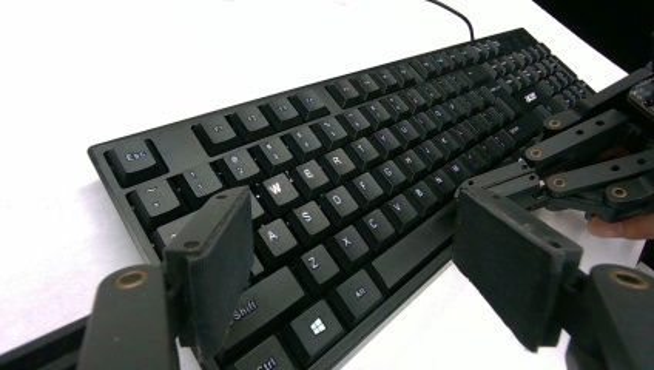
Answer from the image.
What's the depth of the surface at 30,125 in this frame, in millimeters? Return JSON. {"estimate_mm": 150}
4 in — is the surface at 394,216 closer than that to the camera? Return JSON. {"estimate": false}
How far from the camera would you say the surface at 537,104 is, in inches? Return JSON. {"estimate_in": 11.4}
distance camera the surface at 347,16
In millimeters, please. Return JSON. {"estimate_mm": 293}
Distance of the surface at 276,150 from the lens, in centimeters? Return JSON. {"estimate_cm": 16.1}
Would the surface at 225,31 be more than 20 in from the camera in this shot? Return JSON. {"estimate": false}
